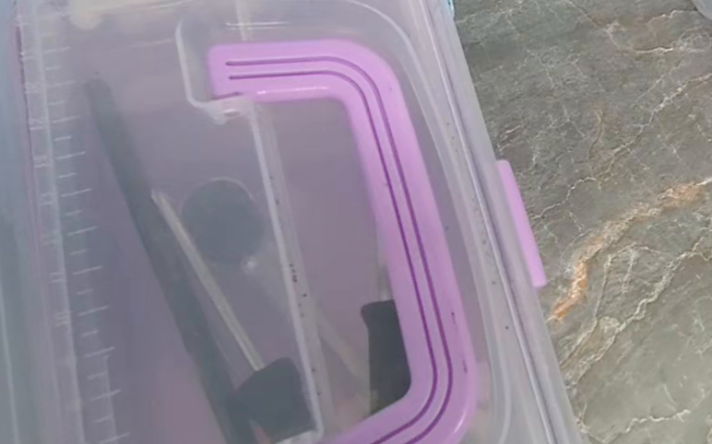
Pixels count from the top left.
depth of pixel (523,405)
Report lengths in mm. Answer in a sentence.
Pixel (523,405) has a depth from the camera of 173 mm.
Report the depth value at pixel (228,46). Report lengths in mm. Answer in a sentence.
Measured from the camera, pixel (228,46) is 203 mm away.
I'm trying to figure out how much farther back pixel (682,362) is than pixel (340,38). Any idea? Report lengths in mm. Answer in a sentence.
Taking pixel (340,38) as the reference, pixel (682,362) is farther away by 82 mm.
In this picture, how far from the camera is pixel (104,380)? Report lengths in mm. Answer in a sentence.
From the viewpoint of this photo, pixel (104,380) is 190 mm away.
